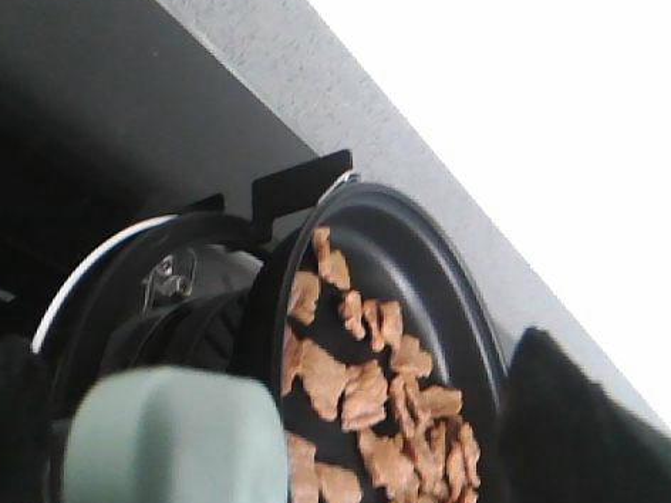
I'd like the distance from the camera to the black frying pan near (447, 323). Report lengths in centimetres. Tell me briefly. It's about 30.4 cm away.
Work out how far the pale green handle near (175, 479) is from the camera's viewpoint. Report lengths in centimetres. Tell me briefly. About 9.9 cm from the camera.
Measure how far the surface at (602, 0) and the black frying pan near (447, 323) are from each other. Report lengths in centimetres. Tell me briefly. 22.0 cm
Where along the depth axis is the surface at (141, 2), counting from the camera? Report lengths in centimetres. Tell me briefly. Close to 30.5 cm.
What's the depth to the surface at (181, 23)? Report lengths in centimetres. Tell me briefly. Roughly 32.5 cm from the viewpoint.
Determine the distance from the surface at (51, 128) to the pale green handle near (175, 479). Report lengths in centimetres. Tell me briefly. The distance is about 18.4 cm.
